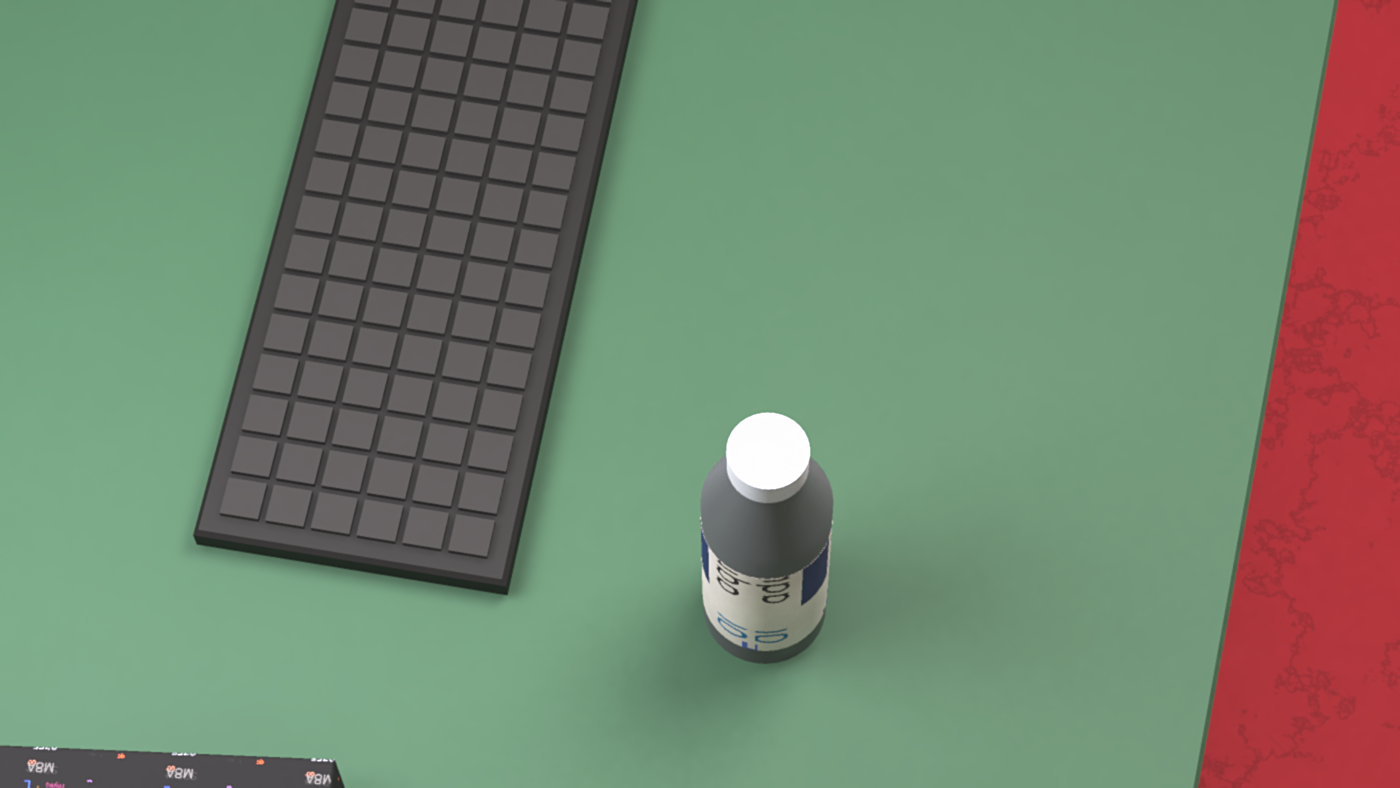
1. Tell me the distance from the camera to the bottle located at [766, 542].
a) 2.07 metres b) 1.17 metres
b
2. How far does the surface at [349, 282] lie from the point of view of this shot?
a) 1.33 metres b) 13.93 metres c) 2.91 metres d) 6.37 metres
a
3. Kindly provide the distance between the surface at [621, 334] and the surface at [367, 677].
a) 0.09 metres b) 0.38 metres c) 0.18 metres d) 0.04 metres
c
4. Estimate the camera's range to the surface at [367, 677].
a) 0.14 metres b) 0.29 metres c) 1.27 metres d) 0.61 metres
c
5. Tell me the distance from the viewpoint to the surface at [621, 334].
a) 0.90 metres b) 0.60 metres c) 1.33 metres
c
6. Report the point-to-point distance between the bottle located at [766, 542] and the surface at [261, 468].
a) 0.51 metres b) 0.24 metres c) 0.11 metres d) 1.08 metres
b
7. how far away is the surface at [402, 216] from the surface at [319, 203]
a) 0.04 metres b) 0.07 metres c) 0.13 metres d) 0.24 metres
a
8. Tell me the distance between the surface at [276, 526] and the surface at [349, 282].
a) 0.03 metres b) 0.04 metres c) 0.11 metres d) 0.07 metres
c
